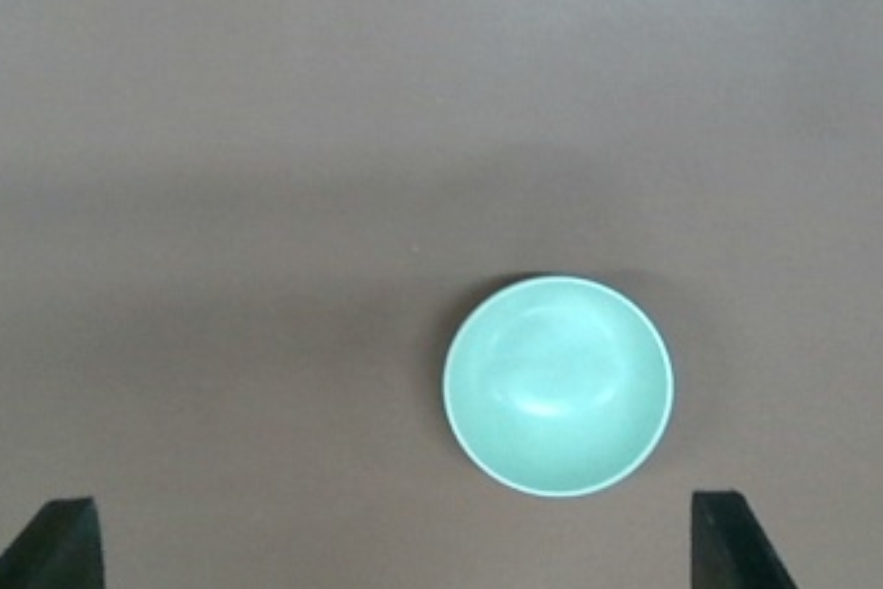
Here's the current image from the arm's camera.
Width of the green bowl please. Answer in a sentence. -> I'd put it at 0.137 m.
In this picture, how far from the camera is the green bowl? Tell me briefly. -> About 0.637 m.
